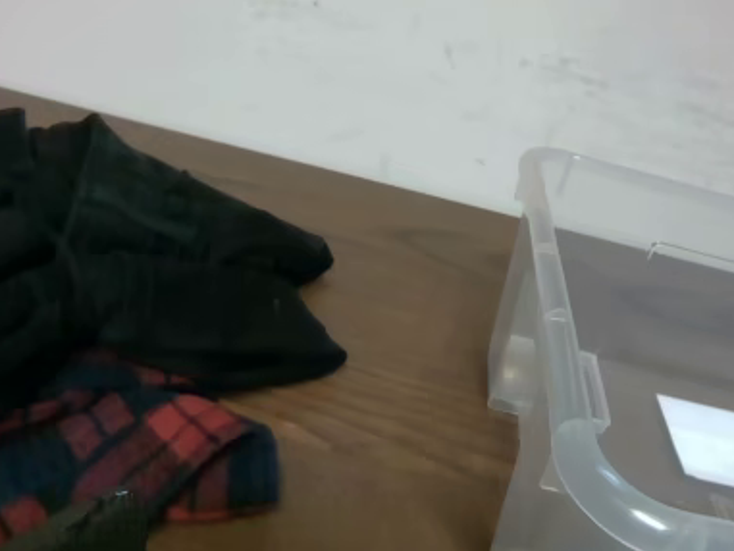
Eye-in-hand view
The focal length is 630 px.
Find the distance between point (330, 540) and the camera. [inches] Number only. 10.9
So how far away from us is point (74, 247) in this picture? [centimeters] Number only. 27.8
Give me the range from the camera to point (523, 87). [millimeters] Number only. 558
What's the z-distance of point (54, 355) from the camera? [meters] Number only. 0.263
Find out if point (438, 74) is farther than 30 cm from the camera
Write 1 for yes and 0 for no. 1
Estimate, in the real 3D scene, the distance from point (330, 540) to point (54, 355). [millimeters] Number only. 139
